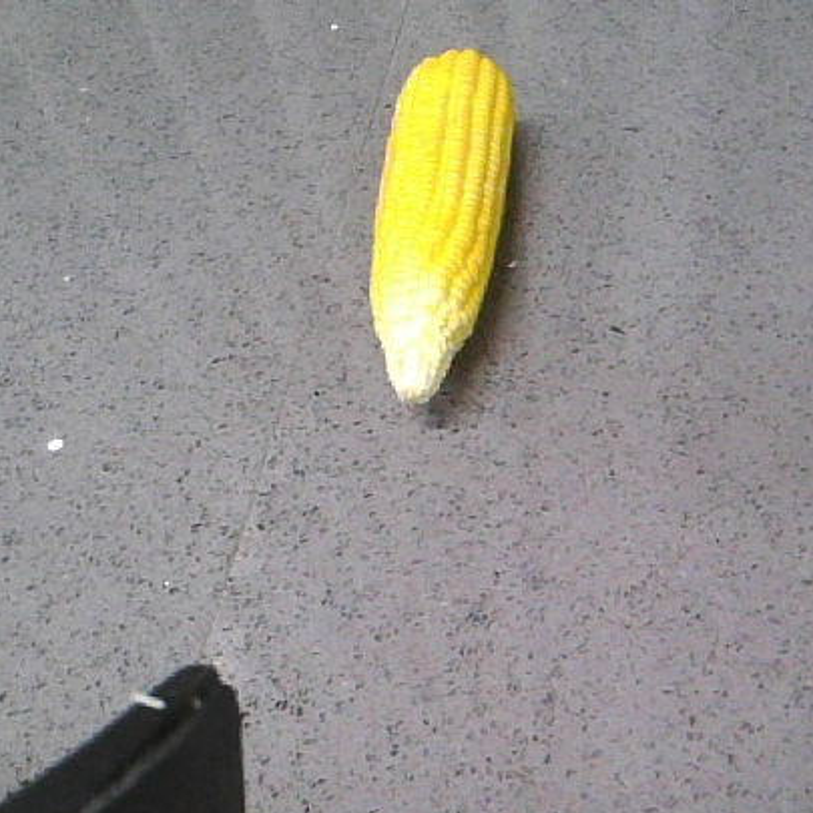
- How far forward until the jaws are level with the corn near 440,201? Give it in cm. Digits only.
= 28.1
- How should I move, left or right, to get my gripper in line with the corn near 440,201?
= left
- how far is the corn near 440,201 off the gripper line vertically in the hand cam
Give it in cm.
= 3.1 up
